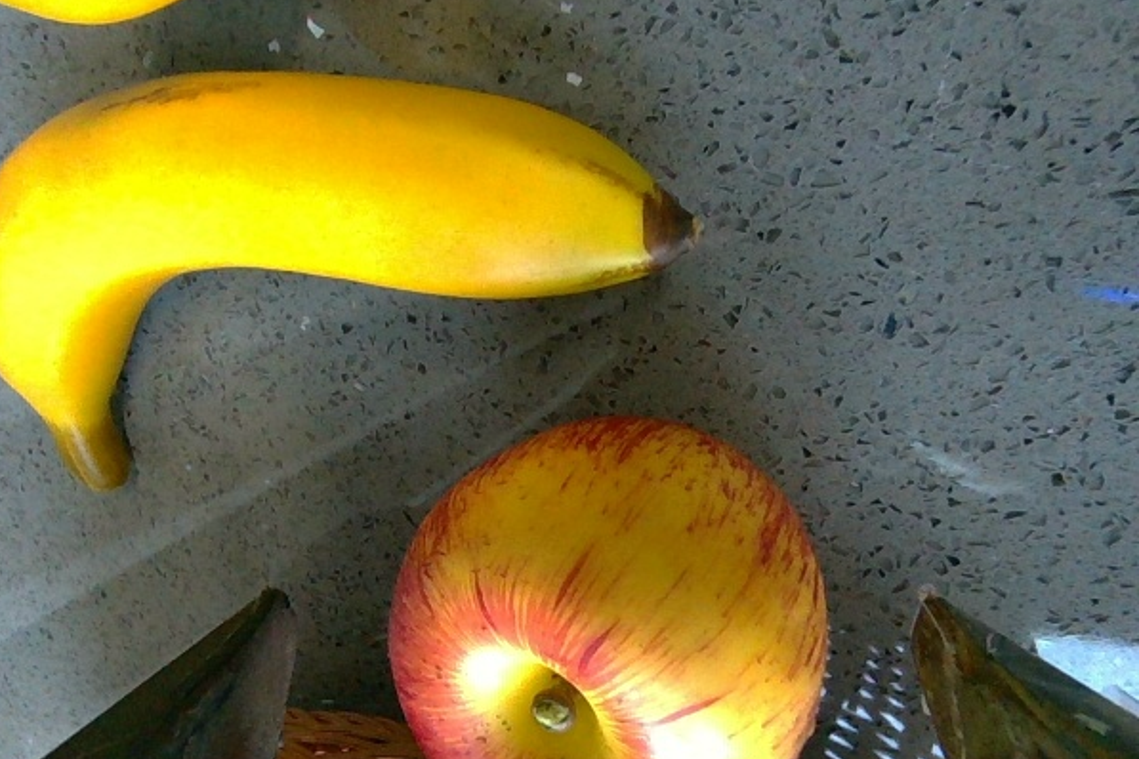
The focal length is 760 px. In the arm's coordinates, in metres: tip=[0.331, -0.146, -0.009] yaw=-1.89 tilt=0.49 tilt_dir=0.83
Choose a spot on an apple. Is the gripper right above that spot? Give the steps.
Apple: pixel (607, 622)
Where the gripper would land: (593, 616)
Error right in the image ≈ 0.001 m
Error up in the image ≈ -0.001 m
Image right, in the arm's axes = (cos(yaw), sin(yaw)) = (cos(-1.89), sin(-1.89)) = (-0.314, -0.949)
Image up, in the arm's axes = (-sin(yaw), cos(yaw)) = (0.949, -0.314)
Move = error right × image right + error up × image up = 0.001 × (-0.314, -0.949) + (-0.001) × (0.949, -0.314) = (-0.001, -0.001) m
Target = tip + move = (0.331, -0.146) + (-0.001, -0.001) = (0.330, -0.147) m
Length of the move = √((-0.001)² + (-0.001)²) = 0.001 m
Lined up (within 0.02 m)? 0.001 < 0.02, so yes
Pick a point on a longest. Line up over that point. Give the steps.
Longest: pixel (390, 184)
Where the gripper would land: (593, 616)
Error right in the image ≈ -0.050 m
Error up in the image ≈ 0.054 m
Image right, in the arm's axes = (cos(yaw), sin(yaw)) = (cos(-1.89), sin(-1.89)) = (-0.314, -0.949)
Image up, in the arm's axes = (-sin(yaw), cos(yaw)) = (0.949, -0.314)
Move = error right × image right + error up × image up = -0.050 × (-0.314, -0.949) + 0.054 × (0.949, -0.314) = (0.067, 0.030) m
Target = tip + move = (0.331, -0.146) + (0.067, 0.030) = (0.398, -0.116) m
Length of the move = √(0.067² + 0.030²) = 0.073 m
Already lined up (within 0.02 m)? 0.073 ≥ 0.02, so no
